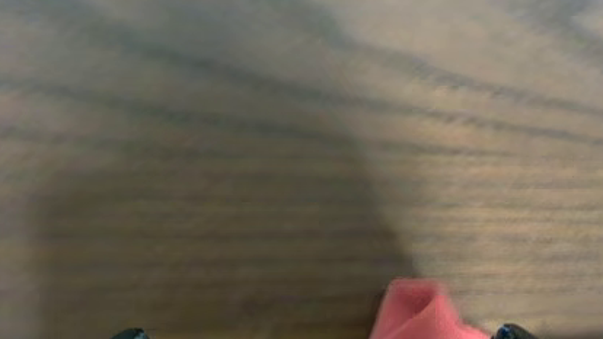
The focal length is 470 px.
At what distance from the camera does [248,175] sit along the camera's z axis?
0.15 m

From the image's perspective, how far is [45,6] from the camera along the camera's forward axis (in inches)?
5.85

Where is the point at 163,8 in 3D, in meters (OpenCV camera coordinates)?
(-0.044, -0.052, 0.156)

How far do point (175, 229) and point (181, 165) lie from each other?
0.063 ft

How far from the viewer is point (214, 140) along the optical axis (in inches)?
5.79

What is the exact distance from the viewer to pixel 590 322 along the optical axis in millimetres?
155

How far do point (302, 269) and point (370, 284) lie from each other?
0.02 m

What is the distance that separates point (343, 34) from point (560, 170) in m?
0.09

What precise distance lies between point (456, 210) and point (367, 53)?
0.06 meters

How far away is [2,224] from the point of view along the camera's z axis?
5.09 inches

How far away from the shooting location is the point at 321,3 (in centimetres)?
16.8

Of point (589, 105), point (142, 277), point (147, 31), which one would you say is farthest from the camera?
point (589, 105)

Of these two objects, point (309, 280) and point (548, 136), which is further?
point (548, 136)

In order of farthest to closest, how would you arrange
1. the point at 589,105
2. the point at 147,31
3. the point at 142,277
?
the point at 589,105 → the point at 147,31 → the point at 142,277

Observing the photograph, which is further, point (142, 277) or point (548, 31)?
point (548, 31)

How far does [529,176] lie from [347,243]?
2.88 inches

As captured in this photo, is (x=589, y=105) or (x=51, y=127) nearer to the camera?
(x=51, y=127)

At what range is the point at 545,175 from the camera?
0.17 m

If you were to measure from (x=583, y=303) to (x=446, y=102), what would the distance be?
8.4 centimetres

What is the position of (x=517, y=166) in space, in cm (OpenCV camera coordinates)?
(7.8, -0.1, 16.6)

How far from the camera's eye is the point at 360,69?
16.4cm

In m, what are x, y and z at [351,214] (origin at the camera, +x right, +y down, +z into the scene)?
(0.016, 0.014, 0.149)

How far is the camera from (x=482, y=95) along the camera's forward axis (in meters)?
0.17
